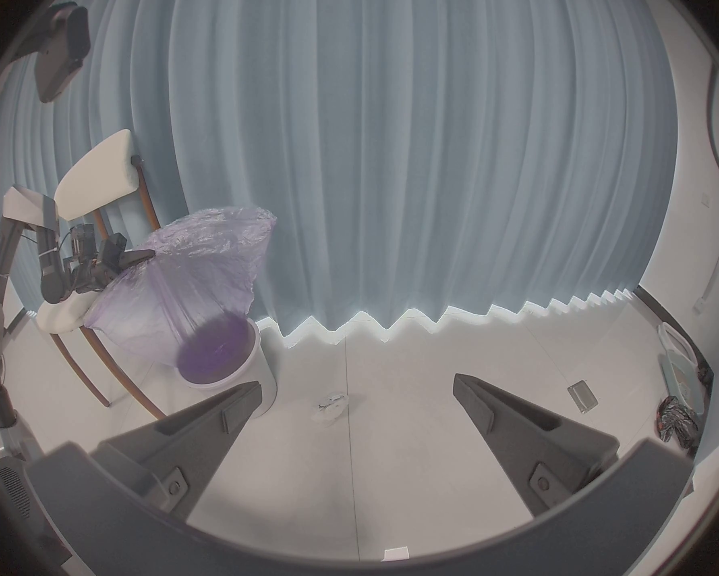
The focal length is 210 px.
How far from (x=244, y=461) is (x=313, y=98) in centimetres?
87.2

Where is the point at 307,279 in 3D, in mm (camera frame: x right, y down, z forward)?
(-171, -28, 681)

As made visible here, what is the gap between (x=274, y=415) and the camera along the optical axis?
525 mm

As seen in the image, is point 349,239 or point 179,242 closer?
point 179,242

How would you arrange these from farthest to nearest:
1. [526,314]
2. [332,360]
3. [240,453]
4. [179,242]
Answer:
[526,314] > [332,360] > [240,453] > [179,242]

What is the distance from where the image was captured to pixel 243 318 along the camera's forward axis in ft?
1.63

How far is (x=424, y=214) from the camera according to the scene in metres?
0.54

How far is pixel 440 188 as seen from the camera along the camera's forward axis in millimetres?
499

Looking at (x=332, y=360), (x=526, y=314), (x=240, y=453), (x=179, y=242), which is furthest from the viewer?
(x=526, y=314)

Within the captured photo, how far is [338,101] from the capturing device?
1.201ft

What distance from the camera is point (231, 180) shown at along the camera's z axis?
1.579ft

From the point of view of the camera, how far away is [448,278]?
65.6 centimetres

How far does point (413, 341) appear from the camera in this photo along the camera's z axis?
2.442 ft

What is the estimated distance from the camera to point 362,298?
0.74 m

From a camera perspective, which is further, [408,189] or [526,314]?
[526,314]

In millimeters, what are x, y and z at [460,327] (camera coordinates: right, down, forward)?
(404, 158, 782)

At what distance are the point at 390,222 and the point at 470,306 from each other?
1.676ft

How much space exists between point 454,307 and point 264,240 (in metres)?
0.79

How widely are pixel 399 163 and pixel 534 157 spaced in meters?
0.42

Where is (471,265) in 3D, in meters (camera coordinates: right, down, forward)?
(0.384, -0.076, 0.663)

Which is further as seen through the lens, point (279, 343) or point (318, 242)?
point (279, 343)

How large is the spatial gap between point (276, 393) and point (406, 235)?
0.60 metres

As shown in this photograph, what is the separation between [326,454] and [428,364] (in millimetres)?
415
